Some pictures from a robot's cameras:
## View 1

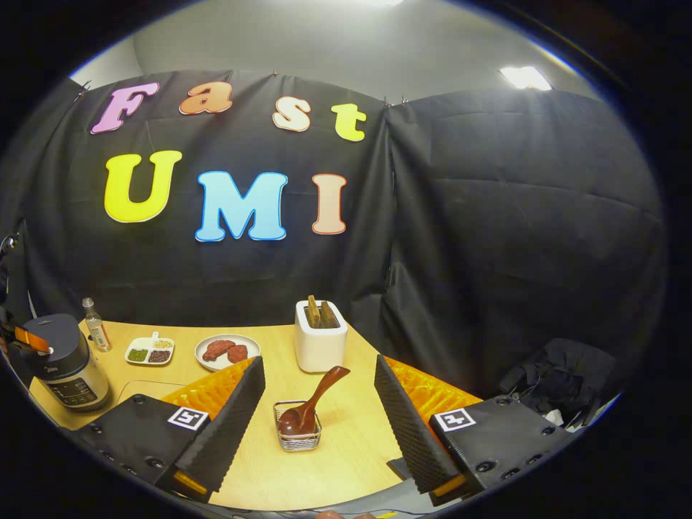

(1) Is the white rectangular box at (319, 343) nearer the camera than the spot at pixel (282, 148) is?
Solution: Yes.
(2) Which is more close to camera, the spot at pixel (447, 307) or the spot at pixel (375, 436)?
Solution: The spot at pixel (375, 436).
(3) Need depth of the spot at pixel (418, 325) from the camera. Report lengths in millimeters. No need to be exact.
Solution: Roughly 1012 millimeters.
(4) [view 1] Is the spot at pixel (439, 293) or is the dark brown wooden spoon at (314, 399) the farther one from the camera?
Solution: The spot at pixel (439, 293).
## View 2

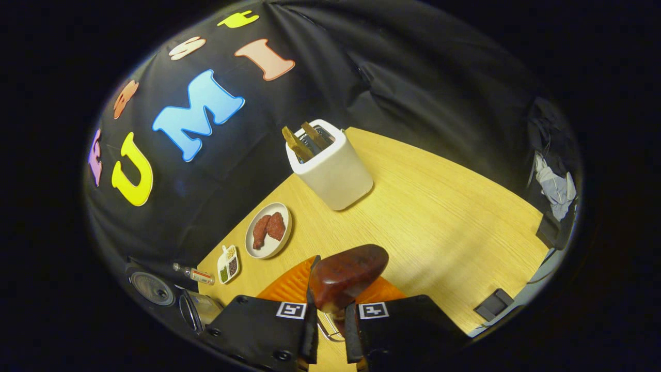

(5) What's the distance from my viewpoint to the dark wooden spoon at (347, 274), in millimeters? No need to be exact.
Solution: Roughly 63 millimeters.
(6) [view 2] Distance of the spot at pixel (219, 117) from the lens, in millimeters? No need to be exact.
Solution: Roughly 494 millimeters.
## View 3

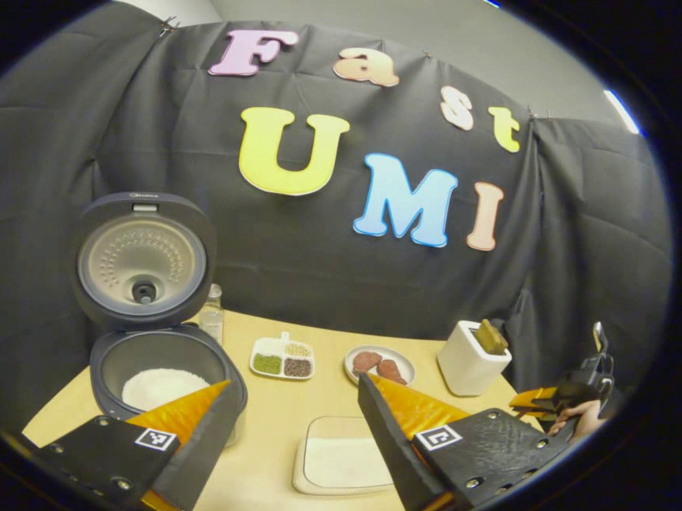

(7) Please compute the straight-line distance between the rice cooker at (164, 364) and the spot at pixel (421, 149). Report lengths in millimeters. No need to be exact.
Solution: Roughly 1024 millimeters.
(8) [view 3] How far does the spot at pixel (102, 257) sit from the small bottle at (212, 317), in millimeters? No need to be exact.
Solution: Roughly 319 millimeters.
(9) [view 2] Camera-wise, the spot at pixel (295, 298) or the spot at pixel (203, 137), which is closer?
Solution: The spot at pixel (295, 298).
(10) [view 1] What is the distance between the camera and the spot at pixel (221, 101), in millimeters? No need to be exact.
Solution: Roughly 661 millimeters.
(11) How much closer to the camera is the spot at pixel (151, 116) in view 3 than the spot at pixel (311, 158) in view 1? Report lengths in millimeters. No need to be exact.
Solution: 414 millimeters.
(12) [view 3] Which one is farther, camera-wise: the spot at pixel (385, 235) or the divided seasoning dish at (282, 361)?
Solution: The spot at pixel (385, 235).
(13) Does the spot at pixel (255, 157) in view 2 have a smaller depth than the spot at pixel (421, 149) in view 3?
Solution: Yes.
